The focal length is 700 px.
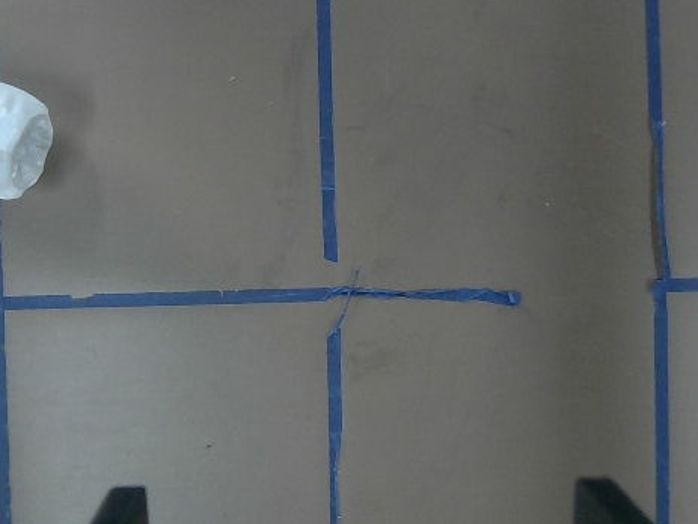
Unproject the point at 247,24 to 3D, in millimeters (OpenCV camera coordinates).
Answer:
(-73, -171, 498)

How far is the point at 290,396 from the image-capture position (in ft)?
1.68

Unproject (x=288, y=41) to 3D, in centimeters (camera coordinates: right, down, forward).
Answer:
(-4.4, -16.0, 50.1)

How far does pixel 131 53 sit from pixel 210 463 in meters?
0.30

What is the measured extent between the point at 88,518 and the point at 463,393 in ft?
0.95

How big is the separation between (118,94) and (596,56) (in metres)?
0.35

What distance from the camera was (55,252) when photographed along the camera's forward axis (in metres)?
0.50

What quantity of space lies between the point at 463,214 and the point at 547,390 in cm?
14.3

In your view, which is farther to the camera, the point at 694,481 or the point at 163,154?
the point at 694,481

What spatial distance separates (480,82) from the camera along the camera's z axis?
0.51 metres

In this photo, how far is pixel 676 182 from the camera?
1.710 ft

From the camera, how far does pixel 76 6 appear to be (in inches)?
19.31

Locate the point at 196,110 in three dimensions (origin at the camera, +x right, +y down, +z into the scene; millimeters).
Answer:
(-110, -110, 499)

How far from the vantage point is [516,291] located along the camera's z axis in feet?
1.70

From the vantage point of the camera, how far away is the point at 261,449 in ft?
1.69

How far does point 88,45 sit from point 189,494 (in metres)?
0.34

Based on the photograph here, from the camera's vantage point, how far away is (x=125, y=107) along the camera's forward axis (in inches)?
19.54

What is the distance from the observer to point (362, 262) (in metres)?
0.51

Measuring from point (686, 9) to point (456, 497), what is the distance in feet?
1.28
